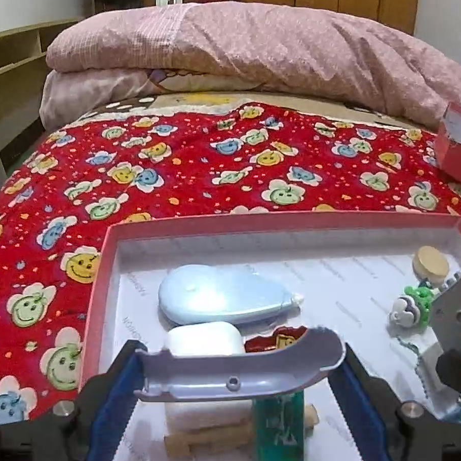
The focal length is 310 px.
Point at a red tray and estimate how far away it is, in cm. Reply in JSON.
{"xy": [97, 314], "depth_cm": 15.2}
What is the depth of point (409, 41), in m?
0.542
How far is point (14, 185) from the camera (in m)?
0.305
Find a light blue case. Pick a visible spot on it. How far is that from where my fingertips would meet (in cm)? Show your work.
Where the fingertips would meet: at (234, 346), depth ≈ 13.1 cm
Light blue case: at (218, 294), depth ≈ 17.7 cm
Ahead = object depth − fingertip depth = 17.7 − 13.1 = 4.6 cm
Right of the fingertips ≈ -0.9 cm
Down from the fingertips ≈ -1.8 cm
Total distance = √(ahead² + right² + down²) = √(4.6² + (-0.9)² + (-1.8)²) = 5.0 cm
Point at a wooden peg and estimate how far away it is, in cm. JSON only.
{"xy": [208, 441], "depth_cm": 12.9}
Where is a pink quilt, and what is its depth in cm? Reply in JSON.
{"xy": [299, 51], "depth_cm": 52.9}
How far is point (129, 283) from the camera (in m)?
0.194
